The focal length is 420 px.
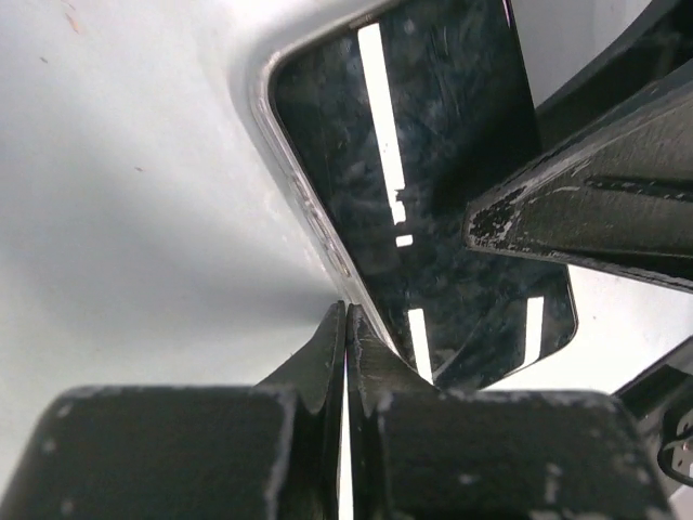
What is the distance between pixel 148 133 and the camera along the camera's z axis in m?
0.110

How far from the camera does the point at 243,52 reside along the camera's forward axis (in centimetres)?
11.4

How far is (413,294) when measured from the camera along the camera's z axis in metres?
0.157

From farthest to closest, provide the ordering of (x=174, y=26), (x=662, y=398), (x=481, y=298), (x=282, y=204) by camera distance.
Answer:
(x=662, y=398), (x=481, y=298), (x=282, y=204), (x=174, y=26)

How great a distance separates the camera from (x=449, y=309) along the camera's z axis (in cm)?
16.6

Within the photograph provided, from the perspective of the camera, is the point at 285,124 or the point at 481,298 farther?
the point at 481,298

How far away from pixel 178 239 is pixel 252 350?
0.147ft

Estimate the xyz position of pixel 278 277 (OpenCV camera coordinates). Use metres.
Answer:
(-0.023, 0.005, 0.139)

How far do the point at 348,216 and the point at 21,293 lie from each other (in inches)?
3.64

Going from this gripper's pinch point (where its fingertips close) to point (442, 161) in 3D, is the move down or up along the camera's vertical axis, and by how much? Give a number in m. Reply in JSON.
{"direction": "up", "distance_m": 0.052}

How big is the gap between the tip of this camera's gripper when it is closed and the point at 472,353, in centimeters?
6.4

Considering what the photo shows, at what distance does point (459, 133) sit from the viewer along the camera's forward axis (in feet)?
0.467

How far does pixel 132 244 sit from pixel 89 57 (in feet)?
0.153

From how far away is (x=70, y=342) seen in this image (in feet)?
0.381

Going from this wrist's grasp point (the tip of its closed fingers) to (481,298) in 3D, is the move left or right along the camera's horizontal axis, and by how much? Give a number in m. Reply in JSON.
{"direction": "right", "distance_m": 0.054}

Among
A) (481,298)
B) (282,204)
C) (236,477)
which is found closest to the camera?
(236,477)

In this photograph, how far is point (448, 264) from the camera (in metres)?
0.159

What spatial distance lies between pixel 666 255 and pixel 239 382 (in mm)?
134

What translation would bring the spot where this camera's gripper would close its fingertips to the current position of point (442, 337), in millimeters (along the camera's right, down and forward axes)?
(39, 12, 19)

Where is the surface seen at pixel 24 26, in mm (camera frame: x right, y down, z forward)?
(-72, -52, 93)

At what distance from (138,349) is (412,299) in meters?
0.093

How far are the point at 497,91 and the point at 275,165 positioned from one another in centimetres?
8.1

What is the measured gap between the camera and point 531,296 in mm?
180

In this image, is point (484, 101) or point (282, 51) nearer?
point (282, 51)

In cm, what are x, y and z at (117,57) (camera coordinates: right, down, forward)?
(-5.7, -5.0, 10.2)

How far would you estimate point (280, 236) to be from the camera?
13.5cm

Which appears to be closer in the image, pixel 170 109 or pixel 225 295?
pixel 170 109
